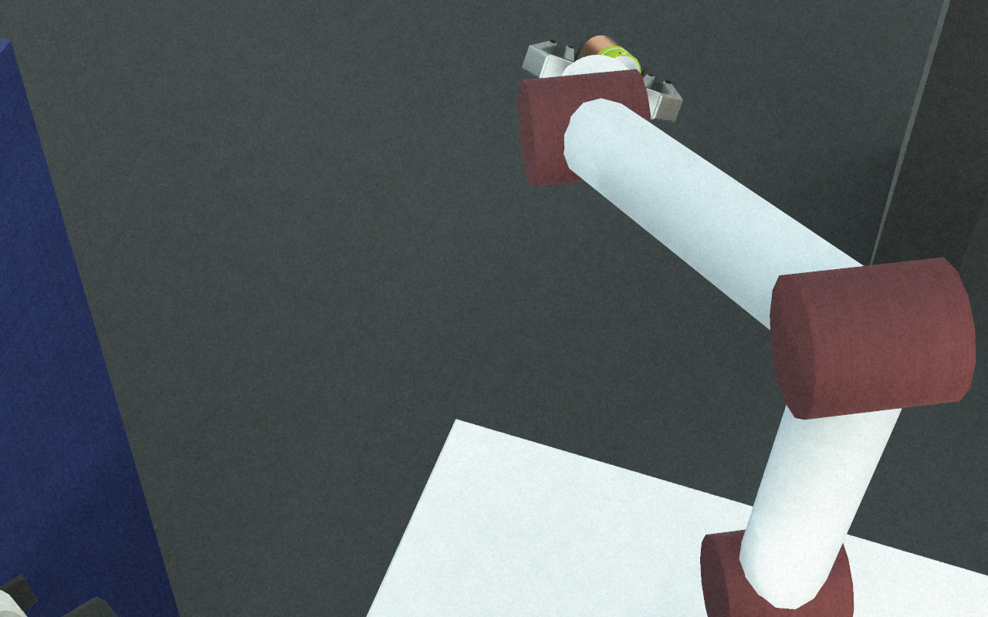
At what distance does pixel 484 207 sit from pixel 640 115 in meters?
1.496

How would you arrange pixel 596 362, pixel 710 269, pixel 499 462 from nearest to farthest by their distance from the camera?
pixel 710 269 < pixel 499 462 < pixel 596 362

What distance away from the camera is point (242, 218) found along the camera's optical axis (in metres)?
2.470

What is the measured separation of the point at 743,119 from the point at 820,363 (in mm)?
1962

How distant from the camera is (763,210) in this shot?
0.822 meters

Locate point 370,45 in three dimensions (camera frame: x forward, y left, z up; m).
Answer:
(2.731, 0.213, 0.454)

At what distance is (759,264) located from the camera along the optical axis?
0.790 m

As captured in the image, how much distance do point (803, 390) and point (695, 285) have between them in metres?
1.671

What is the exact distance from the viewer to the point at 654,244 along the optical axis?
244.4cm

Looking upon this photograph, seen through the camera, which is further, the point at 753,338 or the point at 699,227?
the point at 753,338

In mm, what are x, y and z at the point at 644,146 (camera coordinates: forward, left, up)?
(922, -88, 95)

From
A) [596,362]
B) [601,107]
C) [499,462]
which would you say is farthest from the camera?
[596,362]

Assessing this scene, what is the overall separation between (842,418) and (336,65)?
204.2cm

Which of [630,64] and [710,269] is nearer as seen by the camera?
[710,269]

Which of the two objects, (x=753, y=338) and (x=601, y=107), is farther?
(x=753, y=338)

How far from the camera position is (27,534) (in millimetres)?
1366

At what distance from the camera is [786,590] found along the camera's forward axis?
2.985 feet

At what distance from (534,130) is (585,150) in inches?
1.65

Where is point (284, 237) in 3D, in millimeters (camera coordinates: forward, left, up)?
(2446, 324, 110)

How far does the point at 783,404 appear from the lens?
225.2 cm

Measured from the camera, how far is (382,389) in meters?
2.262

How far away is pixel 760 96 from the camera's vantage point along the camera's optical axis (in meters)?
2.659

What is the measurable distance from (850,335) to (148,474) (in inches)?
63.03
